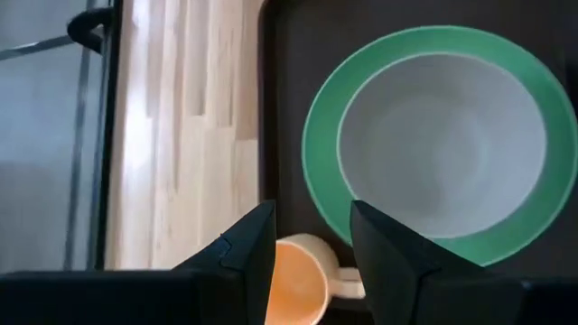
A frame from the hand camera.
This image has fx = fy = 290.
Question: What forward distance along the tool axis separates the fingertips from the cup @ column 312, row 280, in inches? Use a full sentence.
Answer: In the pointing direction, the distance still to close between the jaws and the cup @ column 312, row 280 is 5.6 in.

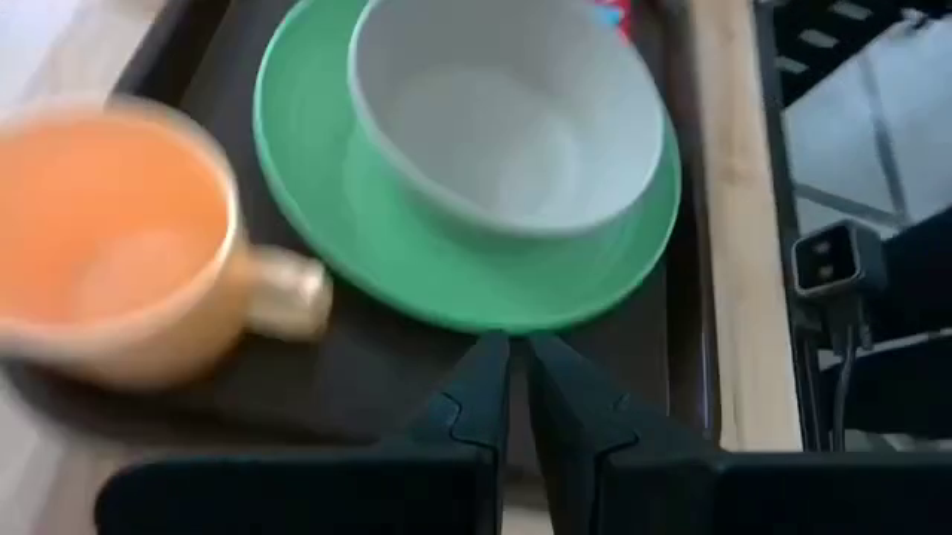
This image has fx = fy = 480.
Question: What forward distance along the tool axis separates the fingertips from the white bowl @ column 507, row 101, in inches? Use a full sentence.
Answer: In the pointing direction, the distance still to close between the jaws and the white bowl @ column 507, row 101 is 9.6 in.

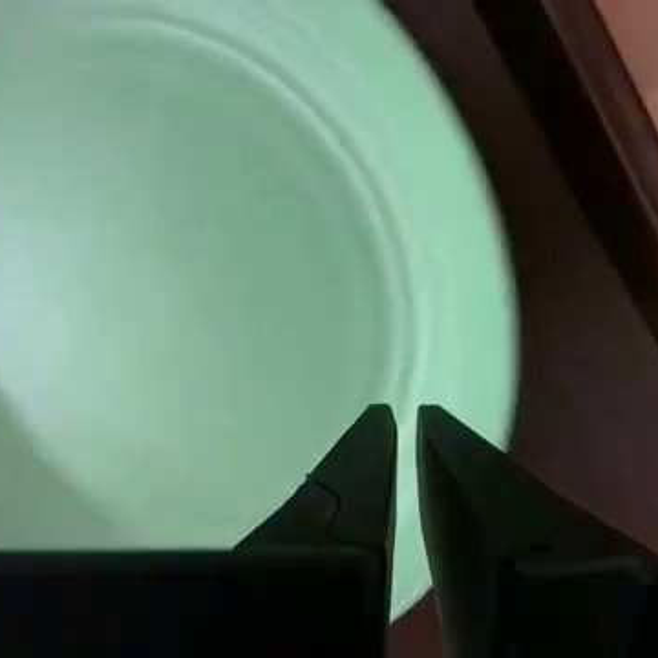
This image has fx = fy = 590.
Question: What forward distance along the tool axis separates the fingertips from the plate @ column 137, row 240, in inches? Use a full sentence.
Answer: In the pointing direction, the distance still to close between the jaws and the plate @ column 137, row 240 is 4.0 in.

